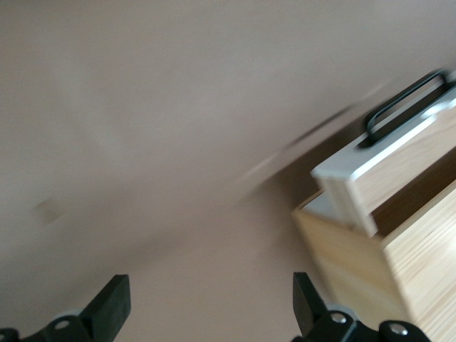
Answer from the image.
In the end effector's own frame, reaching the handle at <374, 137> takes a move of 19.9 cm right, 9.3 cm up and 20.6 cm forward.
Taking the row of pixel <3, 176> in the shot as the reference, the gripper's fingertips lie below it.
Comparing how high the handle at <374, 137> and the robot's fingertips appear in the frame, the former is higher.
